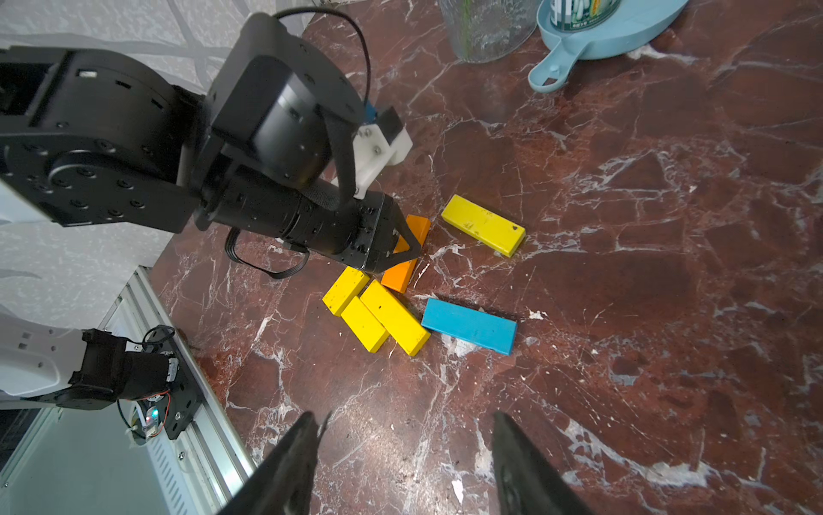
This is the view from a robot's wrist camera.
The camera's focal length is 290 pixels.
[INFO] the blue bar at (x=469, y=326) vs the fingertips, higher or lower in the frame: higher
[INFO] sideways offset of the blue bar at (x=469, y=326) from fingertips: 0.064 m right
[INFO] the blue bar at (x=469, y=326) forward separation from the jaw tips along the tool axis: 0.163 m
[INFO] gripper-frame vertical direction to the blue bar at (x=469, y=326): down
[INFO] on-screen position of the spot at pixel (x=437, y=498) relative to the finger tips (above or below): below
